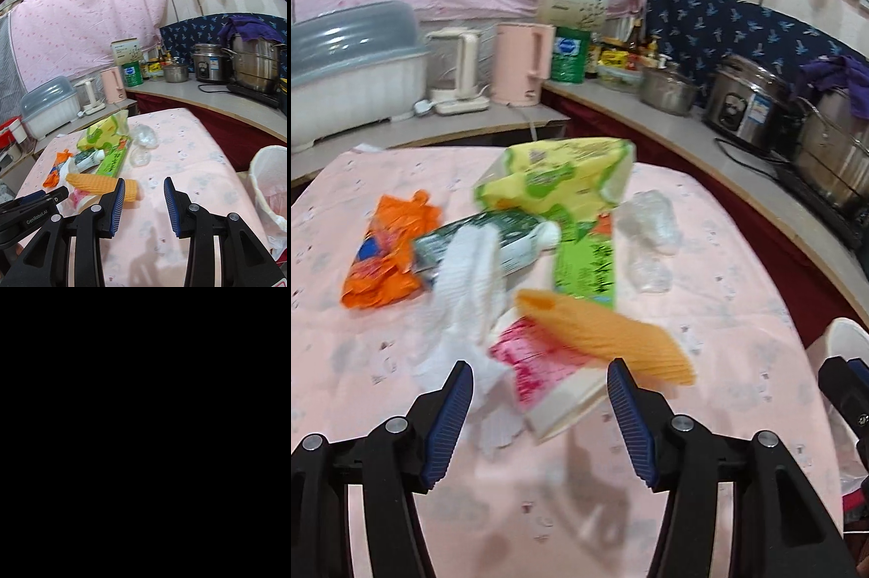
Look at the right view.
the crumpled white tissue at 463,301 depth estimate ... 19.1 cm.
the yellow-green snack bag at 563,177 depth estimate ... 26.8 cm.
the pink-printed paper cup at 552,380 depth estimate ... 17.4 cm.
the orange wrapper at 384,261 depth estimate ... 20.9 cm.
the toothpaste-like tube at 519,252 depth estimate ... 24.4 cm.
